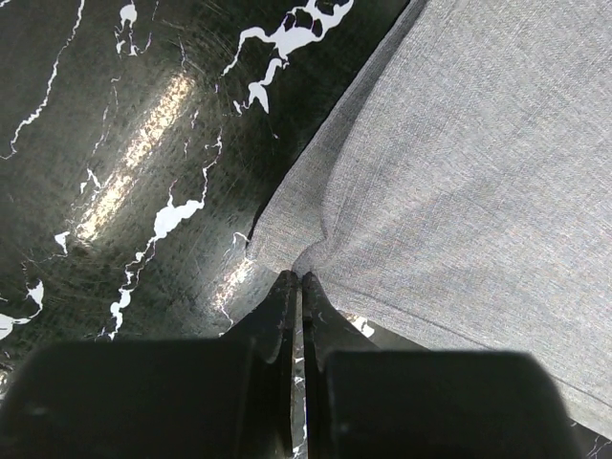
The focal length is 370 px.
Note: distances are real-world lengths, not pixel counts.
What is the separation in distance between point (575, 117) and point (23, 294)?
29.1 cm

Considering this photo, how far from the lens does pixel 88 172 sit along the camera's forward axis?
0.540 ft

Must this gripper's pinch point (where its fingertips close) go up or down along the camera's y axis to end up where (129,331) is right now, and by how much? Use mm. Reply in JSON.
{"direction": "down", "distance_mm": 34}

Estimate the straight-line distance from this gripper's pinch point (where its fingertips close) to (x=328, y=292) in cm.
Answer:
4.9

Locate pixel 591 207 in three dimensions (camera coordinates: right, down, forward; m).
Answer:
(0.161, -0.014, 0.208)

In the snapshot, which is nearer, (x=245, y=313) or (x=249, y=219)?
(x=249, y=219)

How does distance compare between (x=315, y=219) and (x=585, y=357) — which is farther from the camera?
(x=585, y=357)

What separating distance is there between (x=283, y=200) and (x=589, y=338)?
0.22 m

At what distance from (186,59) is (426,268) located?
15.5 cm

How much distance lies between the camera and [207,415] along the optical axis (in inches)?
1.19

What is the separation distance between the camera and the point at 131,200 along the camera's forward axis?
172 millimetres

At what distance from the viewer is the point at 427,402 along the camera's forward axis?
0.102 feet

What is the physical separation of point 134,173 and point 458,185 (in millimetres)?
157

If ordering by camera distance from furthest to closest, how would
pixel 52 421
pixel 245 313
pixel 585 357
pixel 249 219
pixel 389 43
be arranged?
pixel 585 357
pixel 245 313
pixel 249 219
pixel 389 43
pixel 52 421

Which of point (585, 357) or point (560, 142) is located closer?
point (560, 142)

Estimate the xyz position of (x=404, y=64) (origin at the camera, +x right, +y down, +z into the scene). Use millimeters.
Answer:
(43, -75, 164)

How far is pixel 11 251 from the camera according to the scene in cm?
17.4

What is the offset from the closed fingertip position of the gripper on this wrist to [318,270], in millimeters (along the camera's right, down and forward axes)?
(8, -1, 40)

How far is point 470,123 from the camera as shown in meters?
0.18

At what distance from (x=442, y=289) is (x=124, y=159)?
17.6 cm

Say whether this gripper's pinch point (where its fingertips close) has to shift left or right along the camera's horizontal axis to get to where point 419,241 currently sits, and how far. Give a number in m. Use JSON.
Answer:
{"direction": "right", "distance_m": 0.061}

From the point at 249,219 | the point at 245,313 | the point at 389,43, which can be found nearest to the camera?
the point at 389,43

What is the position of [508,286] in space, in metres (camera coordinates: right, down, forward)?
(0.118, 0.031, 0.217)

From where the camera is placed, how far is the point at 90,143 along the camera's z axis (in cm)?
16.0

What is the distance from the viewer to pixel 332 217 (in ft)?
0.61

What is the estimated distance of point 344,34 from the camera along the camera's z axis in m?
0.16

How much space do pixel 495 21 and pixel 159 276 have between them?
0.20 meters
